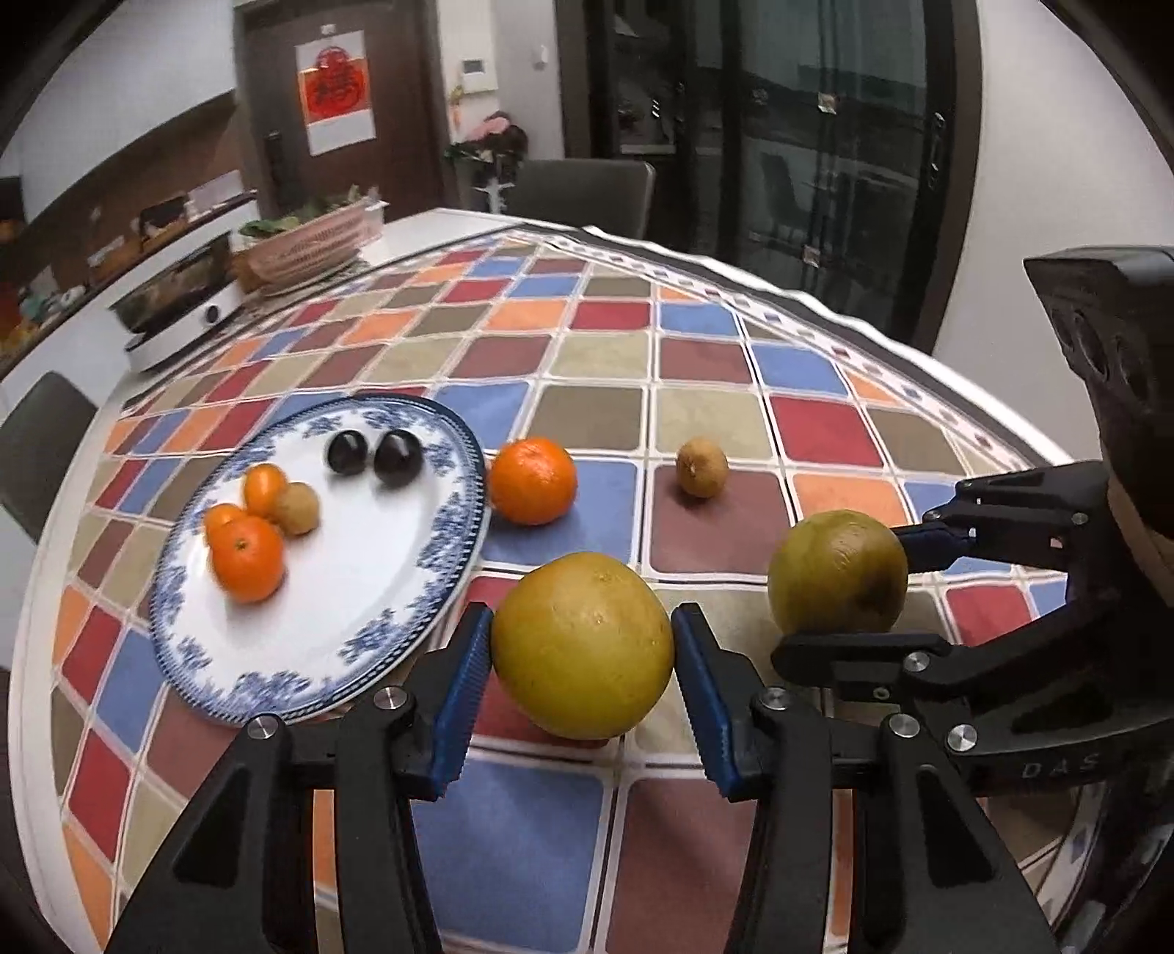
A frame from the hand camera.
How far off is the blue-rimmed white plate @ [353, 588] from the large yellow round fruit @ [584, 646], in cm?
13.3

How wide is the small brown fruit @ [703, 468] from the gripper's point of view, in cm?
2.6

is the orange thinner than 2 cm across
no

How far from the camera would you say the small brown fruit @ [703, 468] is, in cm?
20.1

